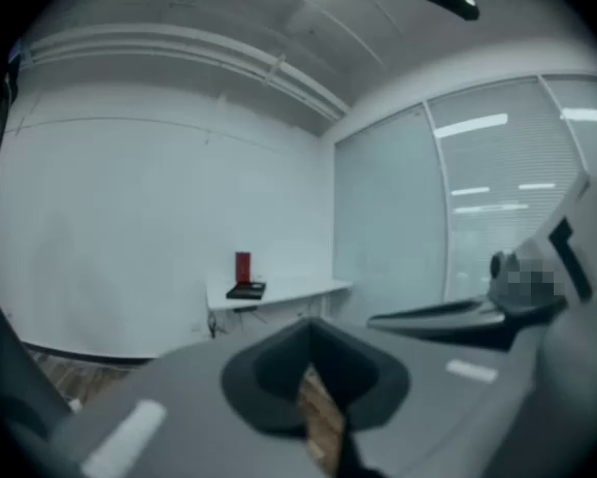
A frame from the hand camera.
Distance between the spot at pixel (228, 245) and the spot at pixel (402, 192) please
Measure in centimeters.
About 156.4 centimeters
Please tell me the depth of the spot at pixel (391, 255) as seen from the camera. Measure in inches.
About 45.6 inches
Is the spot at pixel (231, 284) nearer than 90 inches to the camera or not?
Yep
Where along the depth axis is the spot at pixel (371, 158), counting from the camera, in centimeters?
About 133.4 centimeters
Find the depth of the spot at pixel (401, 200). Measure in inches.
About 43.6 inches
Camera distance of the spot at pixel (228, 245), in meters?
About 1.344 meters
